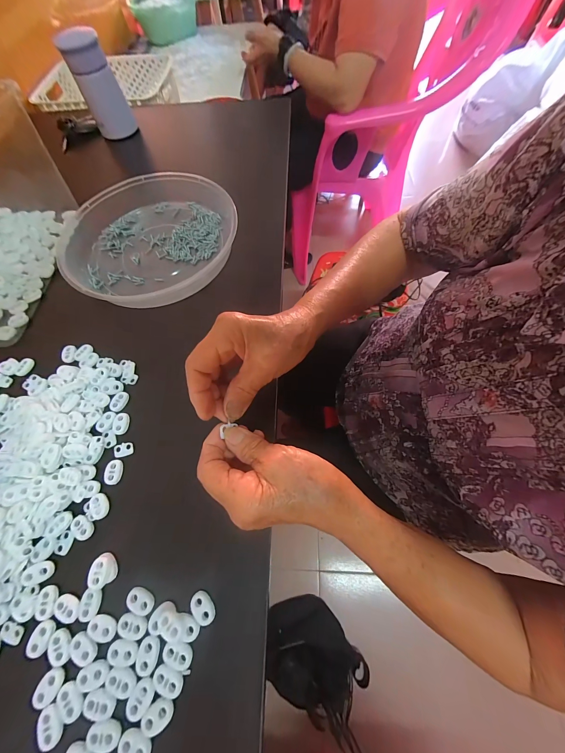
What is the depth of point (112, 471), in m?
0.258
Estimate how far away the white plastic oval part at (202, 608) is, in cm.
21.2
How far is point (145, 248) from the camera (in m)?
0.352
